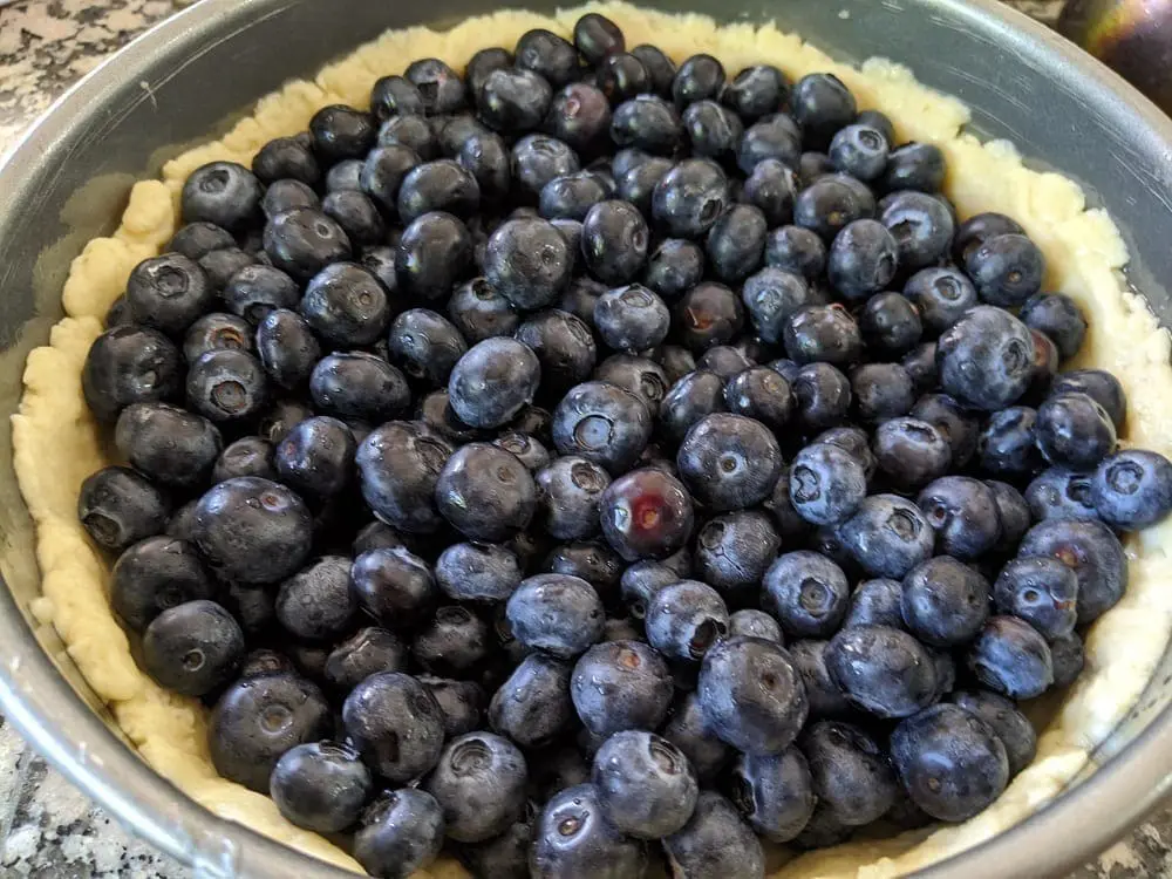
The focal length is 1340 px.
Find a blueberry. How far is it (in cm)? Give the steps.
Position in the image: (264, 726)
Endpoints: (213, 763), (315, 687)
Apparent span = √((315 - 213)² + (763 - 687)²) = 127 px
Actual span ≈ 1.6 cm
Depth = focal length × actual span / apparent span = 1340 × 1.6 / 127 = 16.9 cm
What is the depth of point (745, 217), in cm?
22.7
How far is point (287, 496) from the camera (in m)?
0.190
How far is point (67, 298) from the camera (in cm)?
21.1
